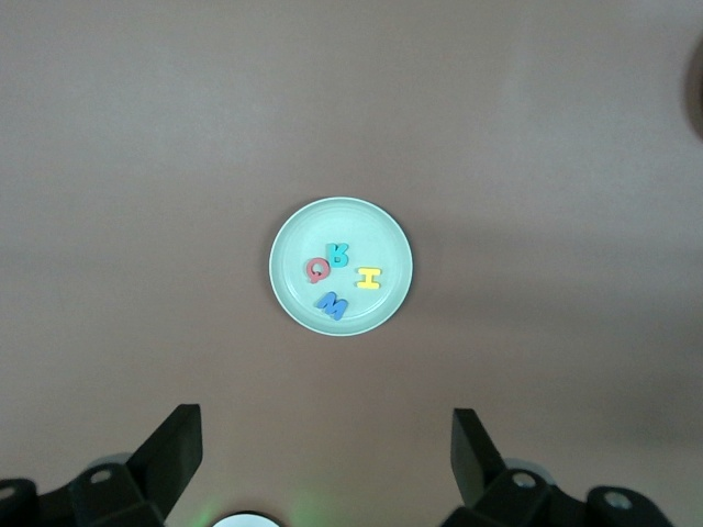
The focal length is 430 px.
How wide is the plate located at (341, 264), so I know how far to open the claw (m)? Maybe 0.201 metres.
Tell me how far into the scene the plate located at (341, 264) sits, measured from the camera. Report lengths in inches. It's roughly 24.1 inches from the lens.
